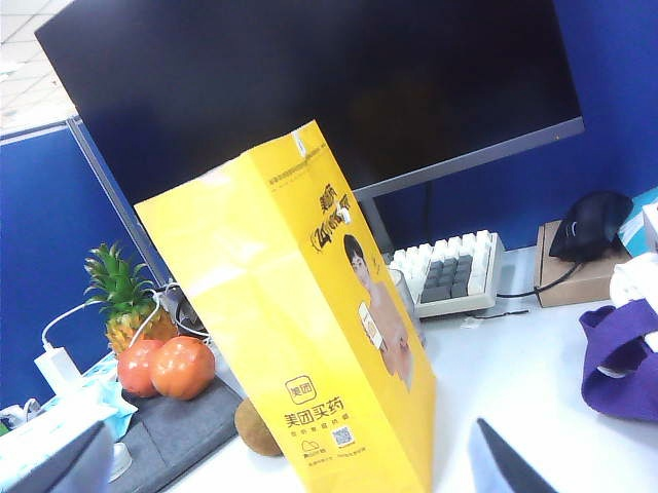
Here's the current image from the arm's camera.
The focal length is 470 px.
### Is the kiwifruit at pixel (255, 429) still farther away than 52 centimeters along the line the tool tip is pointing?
no

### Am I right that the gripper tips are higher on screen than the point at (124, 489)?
yes

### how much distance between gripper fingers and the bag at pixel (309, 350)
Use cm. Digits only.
22.5

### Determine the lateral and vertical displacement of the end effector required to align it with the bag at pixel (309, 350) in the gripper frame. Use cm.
left: 1.2 and down: 14.6

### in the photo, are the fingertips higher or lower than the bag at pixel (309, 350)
lower

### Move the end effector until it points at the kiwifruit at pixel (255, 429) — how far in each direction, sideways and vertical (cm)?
left: 7.2 and down: 30.5

